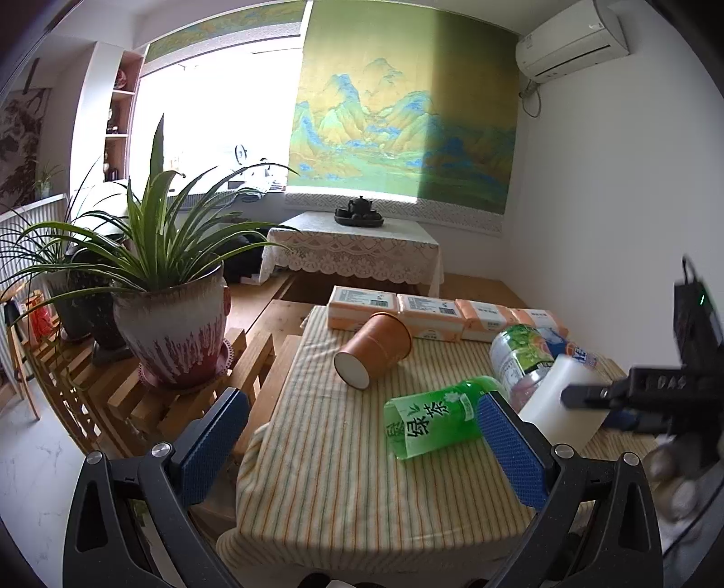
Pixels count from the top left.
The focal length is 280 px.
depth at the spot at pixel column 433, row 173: 159 cm.
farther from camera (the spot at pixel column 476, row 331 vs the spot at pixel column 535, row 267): The spot at pixel column 535, row 267.
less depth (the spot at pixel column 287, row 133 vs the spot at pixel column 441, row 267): The spot at pixel column 441, row 267.
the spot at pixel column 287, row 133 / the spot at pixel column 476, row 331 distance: 171 cm.
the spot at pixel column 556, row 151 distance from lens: 113 cm.
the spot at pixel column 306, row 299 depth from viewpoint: 146 cm.
